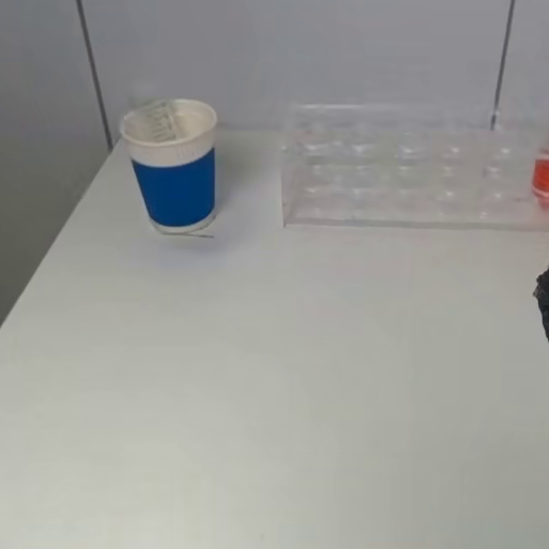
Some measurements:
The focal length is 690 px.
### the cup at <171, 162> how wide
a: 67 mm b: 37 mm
a: 67 mm

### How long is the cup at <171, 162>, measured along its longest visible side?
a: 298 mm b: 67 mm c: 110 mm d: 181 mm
c: 110 mm

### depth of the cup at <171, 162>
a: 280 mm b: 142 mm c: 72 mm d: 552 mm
d: 552 mm

